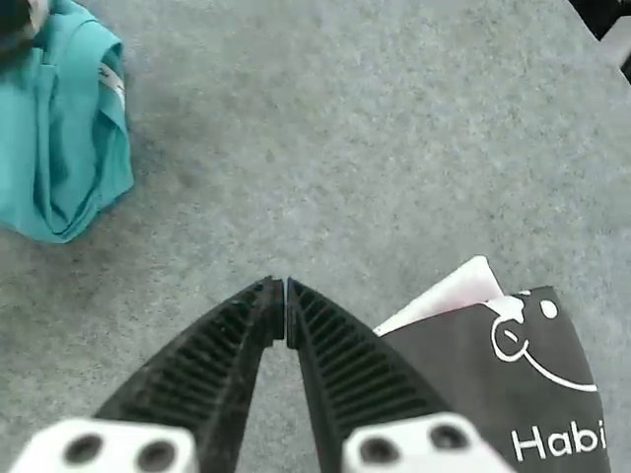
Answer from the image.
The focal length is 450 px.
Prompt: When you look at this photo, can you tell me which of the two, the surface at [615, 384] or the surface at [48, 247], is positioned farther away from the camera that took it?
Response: The surface at [615, 384]

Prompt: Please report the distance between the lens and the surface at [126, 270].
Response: Roughly 27.7 centimetres

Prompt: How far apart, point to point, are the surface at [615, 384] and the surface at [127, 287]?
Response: Roughly 39.1 centimetres

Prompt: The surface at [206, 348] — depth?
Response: Roughly 10.1 centimetres

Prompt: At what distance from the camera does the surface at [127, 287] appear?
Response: Roughly 27.7 centimetres

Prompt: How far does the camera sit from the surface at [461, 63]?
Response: Roughly 32.7 centimetres

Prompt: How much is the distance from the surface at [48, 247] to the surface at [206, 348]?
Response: Roughly 21.2 centimetres

